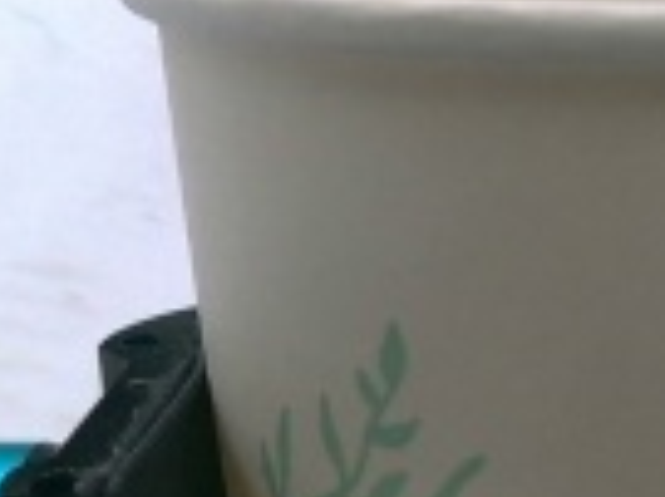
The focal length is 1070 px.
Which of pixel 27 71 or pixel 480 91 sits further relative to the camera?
pixel 27 71

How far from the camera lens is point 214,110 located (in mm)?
71

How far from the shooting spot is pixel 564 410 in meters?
0.07

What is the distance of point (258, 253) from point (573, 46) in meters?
0.03

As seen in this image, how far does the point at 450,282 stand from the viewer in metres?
0.06

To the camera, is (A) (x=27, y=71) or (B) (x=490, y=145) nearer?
(B) (x=490, y=145)

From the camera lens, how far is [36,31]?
0.38 m

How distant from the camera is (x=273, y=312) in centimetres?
7.3

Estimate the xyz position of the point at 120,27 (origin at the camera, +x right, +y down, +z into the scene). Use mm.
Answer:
(-69, -73, 377)

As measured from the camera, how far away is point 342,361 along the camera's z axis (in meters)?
0.07

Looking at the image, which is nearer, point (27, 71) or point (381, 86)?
point (381, 86)

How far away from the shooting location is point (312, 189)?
0.07 m

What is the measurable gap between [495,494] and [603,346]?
13 millimetres

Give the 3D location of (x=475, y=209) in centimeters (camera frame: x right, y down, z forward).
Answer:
(0.8, -0.2, 6.1)

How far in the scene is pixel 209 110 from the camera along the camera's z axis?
0.233ft

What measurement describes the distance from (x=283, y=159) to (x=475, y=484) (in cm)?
2.4

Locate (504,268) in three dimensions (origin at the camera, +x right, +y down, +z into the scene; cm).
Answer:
(1.0, 0.1, 6.2)

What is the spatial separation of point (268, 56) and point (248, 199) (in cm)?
1.0

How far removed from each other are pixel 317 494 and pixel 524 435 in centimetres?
1.7

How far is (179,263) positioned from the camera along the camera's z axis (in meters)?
0.28
